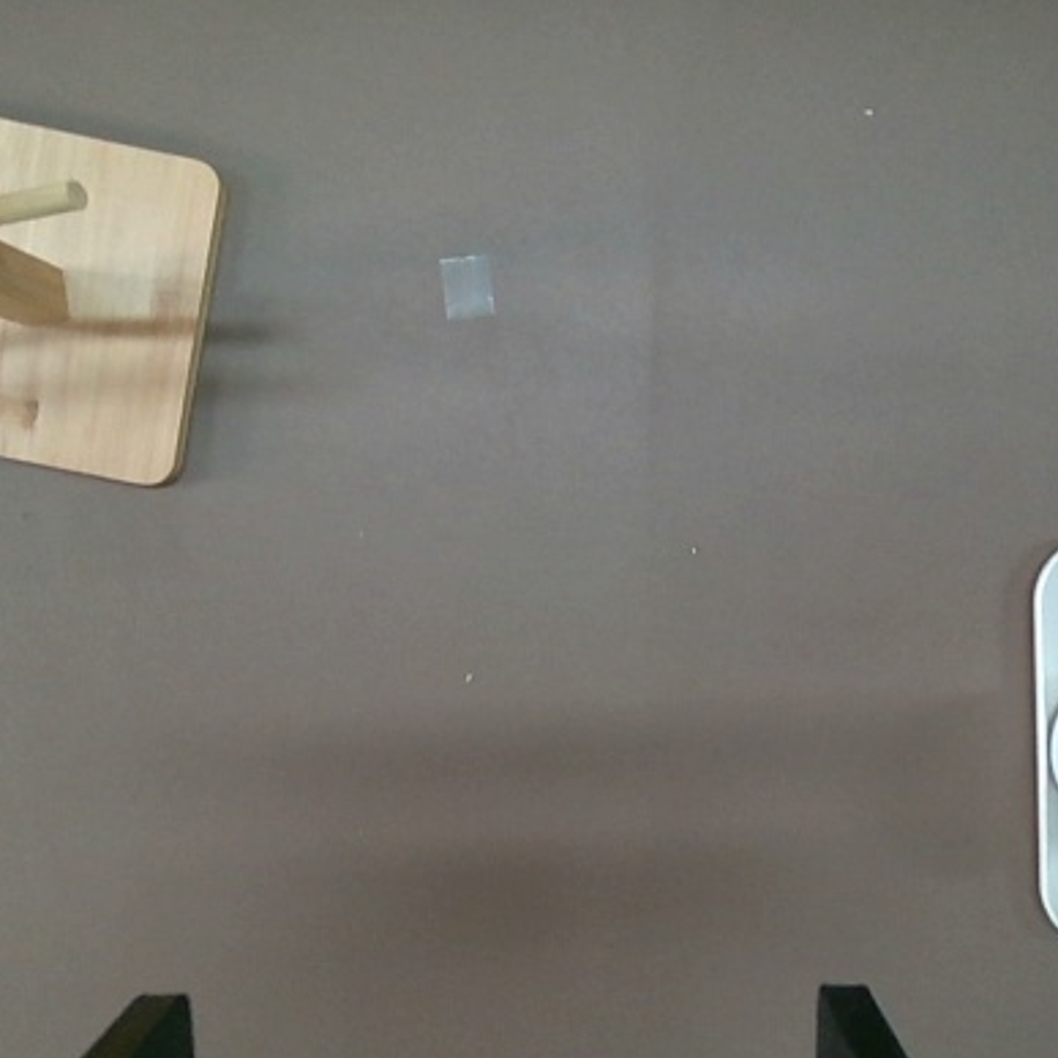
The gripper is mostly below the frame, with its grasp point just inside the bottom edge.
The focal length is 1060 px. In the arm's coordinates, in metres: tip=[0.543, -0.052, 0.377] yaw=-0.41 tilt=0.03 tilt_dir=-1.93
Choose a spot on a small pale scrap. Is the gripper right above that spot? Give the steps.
Small pale scrap: pixel (470, 301)
Spot straight below the gripper: (558, 649)
Offset right in the picture ≈ -0.039 m
Offset up in the picture ≈ 0.175 m
Picture right, in the arm's axes = (cos(yaw), sin(yaw)) = (cos(-0.41), sin(-0.41)) = (0.917, -0.399)
Picture up, in the arm's axes = (-sin(yaw), cos(yaw)) = (0.399, 0.917)
Move = offset right × picture right + offset up × picture up = -0.039 × (0.917, -0.399) + 0.175 × (0.399, 0.917) = (0.034, 0.176) m
New position = tip + move = (0.543, -0.052) + (0.034, 0.176) = (0.577, 0.124) m
Distance to move = √(0.034² + 0.176²) = 0.179 m
Lined up (within 0.02 m)? 0.179 ≥ 0.02, so no
